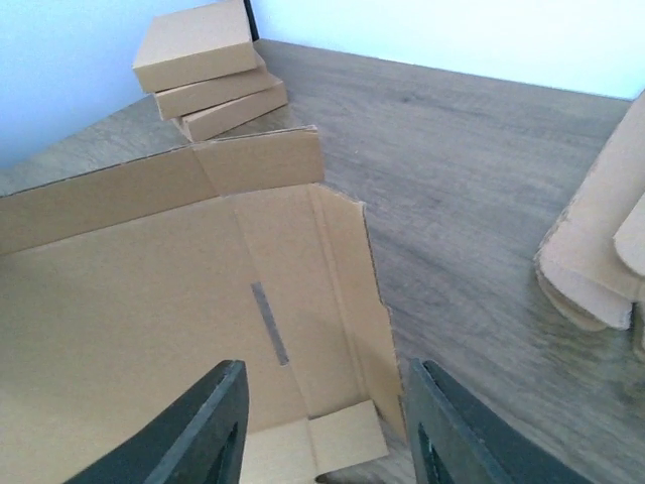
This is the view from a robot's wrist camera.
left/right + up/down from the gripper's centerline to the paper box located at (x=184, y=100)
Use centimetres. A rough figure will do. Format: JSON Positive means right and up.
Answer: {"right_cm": -16, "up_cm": 3}
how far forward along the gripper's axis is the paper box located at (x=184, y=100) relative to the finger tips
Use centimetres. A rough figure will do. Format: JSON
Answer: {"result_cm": 41}
